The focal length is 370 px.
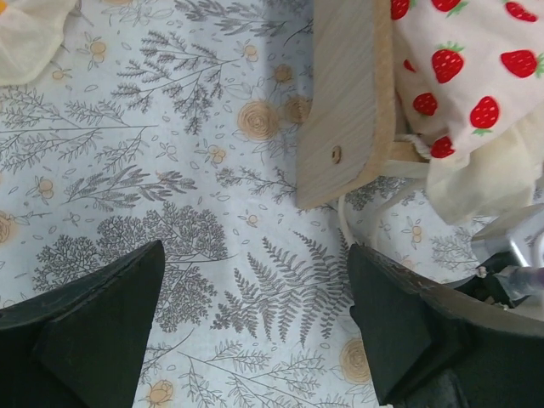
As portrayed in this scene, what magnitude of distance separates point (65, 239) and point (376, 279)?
267 millimetres

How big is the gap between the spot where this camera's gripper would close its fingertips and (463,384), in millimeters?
93

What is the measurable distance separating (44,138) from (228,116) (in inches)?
6.19

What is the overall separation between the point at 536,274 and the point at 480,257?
2.5 cm

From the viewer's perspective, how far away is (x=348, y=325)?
331 millimetres

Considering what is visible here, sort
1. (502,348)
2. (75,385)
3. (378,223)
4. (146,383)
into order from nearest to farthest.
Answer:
1. (502,348)
2. (75,385)
3. (146,383)
4. (378,223)

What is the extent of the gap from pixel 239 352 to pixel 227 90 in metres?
0.23

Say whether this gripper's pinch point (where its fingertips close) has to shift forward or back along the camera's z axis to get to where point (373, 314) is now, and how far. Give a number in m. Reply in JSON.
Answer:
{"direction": "back", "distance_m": 0.030}

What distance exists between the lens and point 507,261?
0.18 metres

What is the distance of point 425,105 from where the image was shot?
22.2 cm

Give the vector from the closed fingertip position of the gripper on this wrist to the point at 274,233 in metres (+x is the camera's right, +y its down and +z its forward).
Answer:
(0.009, 0.006, 0.181)

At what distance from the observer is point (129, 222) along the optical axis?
304 millimetres

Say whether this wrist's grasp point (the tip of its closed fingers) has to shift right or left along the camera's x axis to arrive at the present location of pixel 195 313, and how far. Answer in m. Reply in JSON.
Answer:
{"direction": "left", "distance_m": 0.058}

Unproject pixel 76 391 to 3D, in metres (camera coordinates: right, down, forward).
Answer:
(-0.043, 0.041, 0.078)

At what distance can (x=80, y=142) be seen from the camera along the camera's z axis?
1.002ft

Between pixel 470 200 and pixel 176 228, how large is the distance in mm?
223

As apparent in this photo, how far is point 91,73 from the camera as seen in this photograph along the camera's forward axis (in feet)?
1.04

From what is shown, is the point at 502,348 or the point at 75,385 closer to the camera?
the point at 502,348

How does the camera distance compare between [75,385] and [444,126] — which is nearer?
[75,385]

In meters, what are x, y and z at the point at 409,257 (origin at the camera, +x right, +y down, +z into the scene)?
(0.132, 0.052, 0.355)

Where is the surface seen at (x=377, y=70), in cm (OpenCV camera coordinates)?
(5.8, -7.3, 20.3)

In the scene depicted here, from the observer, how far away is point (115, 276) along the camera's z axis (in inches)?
4.02

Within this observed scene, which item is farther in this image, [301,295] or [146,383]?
[301,295]

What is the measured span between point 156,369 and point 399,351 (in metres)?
0.25

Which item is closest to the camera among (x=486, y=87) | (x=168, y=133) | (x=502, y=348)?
(x=502, y=348)

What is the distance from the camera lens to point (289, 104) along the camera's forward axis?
0.35 meters

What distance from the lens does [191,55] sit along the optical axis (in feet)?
1.11
